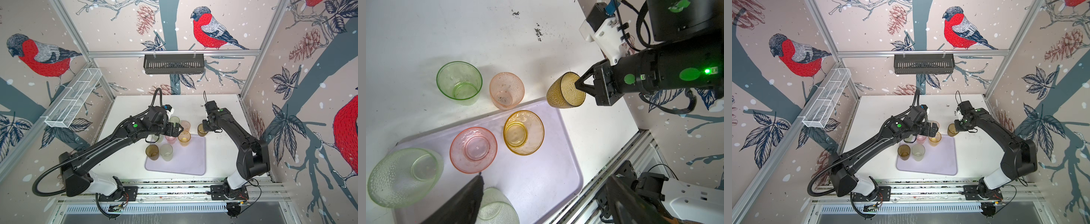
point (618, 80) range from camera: 20.3 cm.
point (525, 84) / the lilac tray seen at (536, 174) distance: 23.6 cm.
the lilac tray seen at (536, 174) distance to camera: 32.9 cm.
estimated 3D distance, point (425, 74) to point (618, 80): 39.4 cm.
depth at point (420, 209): 23.2 cm.
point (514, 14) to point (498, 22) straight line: 6.9 cm.
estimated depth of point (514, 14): 41.5 cm.
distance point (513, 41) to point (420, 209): 42.1 cm.
